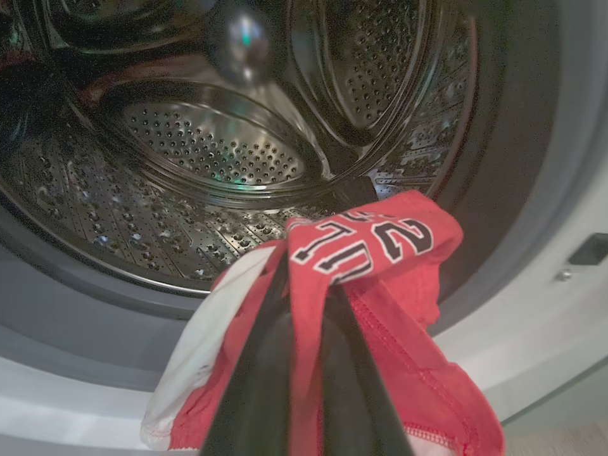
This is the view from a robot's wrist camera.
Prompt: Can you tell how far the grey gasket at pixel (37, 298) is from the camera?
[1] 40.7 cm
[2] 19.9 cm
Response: 2

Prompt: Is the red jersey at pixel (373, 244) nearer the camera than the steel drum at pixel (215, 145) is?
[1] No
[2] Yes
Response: 2

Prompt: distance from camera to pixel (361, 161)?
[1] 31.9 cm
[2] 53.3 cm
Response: 2

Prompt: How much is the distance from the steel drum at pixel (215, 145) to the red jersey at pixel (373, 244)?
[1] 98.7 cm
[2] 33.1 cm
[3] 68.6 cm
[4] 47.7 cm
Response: 4

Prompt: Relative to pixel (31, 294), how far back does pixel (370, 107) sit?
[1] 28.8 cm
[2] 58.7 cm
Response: 1

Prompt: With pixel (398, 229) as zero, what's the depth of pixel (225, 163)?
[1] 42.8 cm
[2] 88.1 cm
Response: 1

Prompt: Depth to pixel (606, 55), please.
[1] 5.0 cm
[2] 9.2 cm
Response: 2

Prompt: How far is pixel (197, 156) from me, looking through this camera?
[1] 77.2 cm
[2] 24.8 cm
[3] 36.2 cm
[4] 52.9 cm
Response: 4

